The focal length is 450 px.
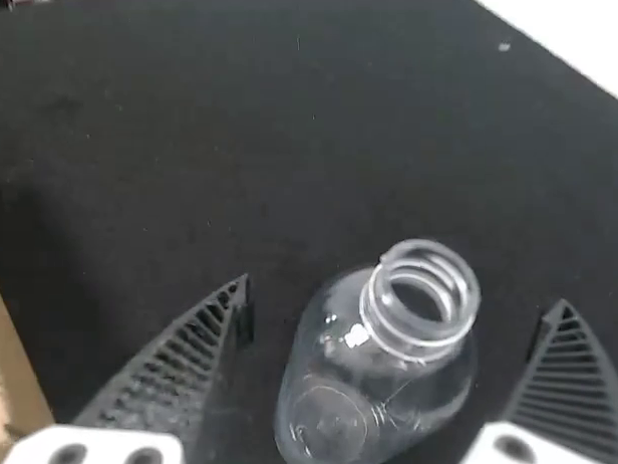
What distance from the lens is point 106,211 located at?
0.707 ft

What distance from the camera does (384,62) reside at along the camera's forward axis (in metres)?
0.289

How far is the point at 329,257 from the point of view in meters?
0.210

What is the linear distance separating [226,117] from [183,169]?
1.70 inches

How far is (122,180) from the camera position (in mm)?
226

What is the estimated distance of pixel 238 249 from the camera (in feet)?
0.685

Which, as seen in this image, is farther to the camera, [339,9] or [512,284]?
[339,9]

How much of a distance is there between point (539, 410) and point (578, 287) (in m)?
0.148

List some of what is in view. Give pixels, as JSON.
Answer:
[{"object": "open bottle", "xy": [378, 387]}]

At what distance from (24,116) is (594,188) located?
30.6 centimetres

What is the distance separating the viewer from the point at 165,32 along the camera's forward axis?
291 mm

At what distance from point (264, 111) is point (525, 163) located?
0.479ft

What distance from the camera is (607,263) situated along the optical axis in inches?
8.54

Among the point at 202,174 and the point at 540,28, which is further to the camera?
the point at 540,28

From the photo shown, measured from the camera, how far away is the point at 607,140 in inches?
10.35

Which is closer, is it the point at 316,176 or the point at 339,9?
the point at 316,176

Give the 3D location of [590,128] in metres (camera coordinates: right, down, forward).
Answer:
(0.163, -0.060, 0.267)

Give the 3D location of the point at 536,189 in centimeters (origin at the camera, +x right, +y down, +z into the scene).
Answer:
(11.8, -2.2, 23.9)
